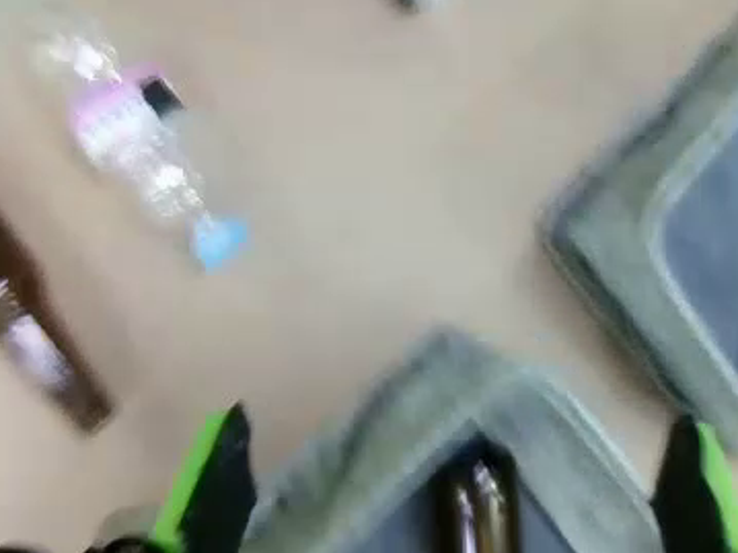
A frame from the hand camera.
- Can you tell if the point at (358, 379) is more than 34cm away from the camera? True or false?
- True
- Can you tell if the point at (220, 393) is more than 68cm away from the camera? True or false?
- False
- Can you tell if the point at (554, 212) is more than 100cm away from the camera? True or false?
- False
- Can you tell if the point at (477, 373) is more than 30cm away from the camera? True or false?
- True
